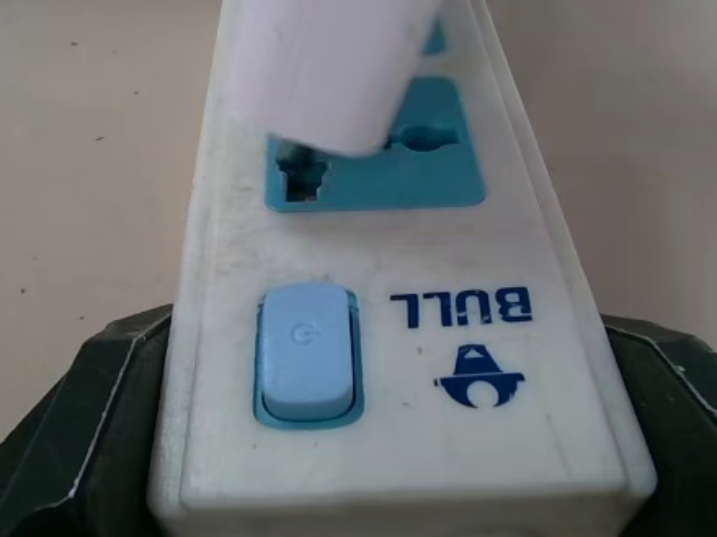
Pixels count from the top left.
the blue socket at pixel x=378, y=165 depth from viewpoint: 98 millimetres.
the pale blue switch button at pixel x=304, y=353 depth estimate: 75 millimetres.
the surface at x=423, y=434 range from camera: 72 millimetres.
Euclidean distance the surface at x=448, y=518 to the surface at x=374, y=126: 52 millimetres.
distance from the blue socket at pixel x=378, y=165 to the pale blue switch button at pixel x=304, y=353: 35 millimetres.
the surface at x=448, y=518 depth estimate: 70 millimetres.
